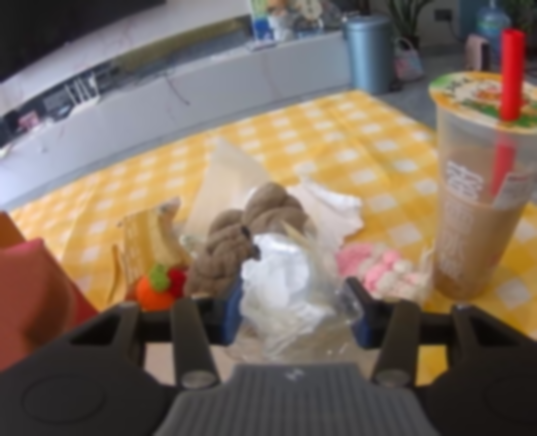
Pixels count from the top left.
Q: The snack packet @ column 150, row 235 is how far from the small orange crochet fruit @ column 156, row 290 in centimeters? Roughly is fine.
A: 7
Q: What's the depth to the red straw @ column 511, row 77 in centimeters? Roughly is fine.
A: 11
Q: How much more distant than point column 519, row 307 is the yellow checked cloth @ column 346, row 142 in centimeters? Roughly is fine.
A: 23
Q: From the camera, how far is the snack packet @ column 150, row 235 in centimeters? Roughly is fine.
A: 32
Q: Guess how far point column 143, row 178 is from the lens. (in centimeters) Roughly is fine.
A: 49
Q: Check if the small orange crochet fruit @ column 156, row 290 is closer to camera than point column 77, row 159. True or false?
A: True
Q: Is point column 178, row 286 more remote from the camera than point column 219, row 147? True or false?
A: False
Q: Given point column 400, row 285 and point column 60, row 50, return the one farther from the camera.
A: point column 60, row 50
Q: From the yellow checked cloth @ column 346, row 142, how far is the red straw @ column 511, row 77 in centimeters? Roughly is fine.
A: 32
